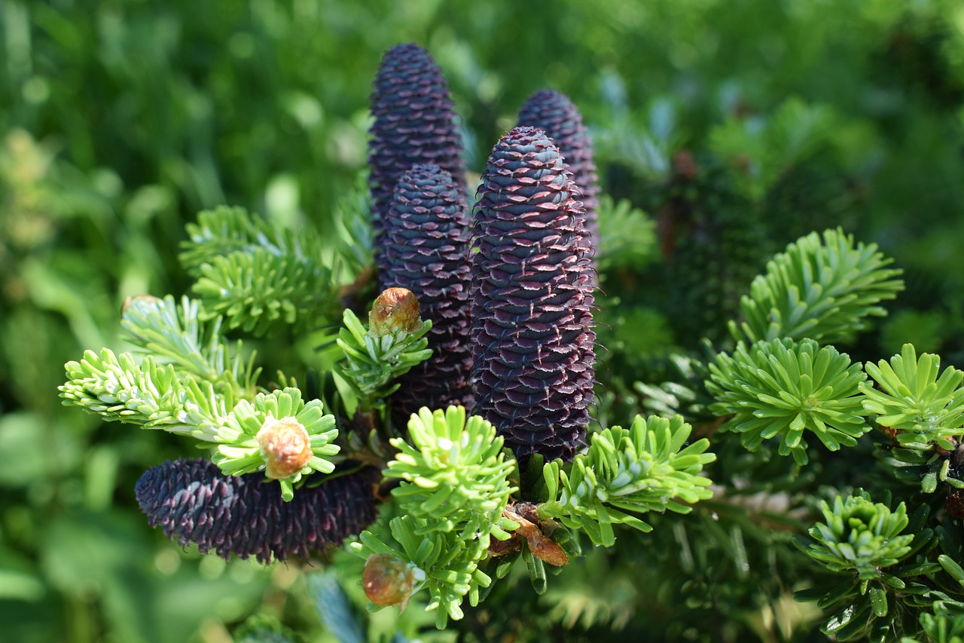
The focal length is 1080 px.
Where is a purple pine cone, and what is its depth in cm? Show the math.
Pixel: (532, 298)
Opposite edges: (523, 127), (547, 457)
Span in pixels = sqrt((547 - 523)^2 + (457 - 127)^2) = 331 px
Physical span ≈ 6.4 cm
Distance from the camera = focal length * physical span / span in pixels = 1080 * 6.4 / 331 = 20.9 cm
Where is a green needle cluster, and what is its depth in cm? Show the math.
Pixel: (627, 477)
Opposite edges: (539, 514), (709, 446)
Span in pixels = sqrt((709 - 539)^2 + (514 - 446)^2) = 183 px
Physical span ≈ 3.3 cm
Distance from the camera = focal length * physical span / span in pixels = 1080 * 3.3 / 183 = 19.5 cm
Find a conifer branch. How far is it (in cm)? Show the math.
Pixel: (440, 512)
Opposite edges: (404, 604), (464, 408)
Span in pixels = sqrt((464 - 404)^2 + (604 - 408)^2) = 205 px
Physical span ≈ 3.6 cm
Distance from the camera = focal length * physical span / span in pixels = 1080 * 3.6 / 205 = 19.0 cm
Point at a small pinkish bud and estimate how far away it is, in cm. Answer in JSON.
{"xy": [283, 446], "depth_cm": 18.6}
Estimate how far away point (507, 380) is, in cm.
21.0
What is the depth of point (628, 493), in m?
0.19
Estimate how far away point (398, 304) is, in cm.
20.8
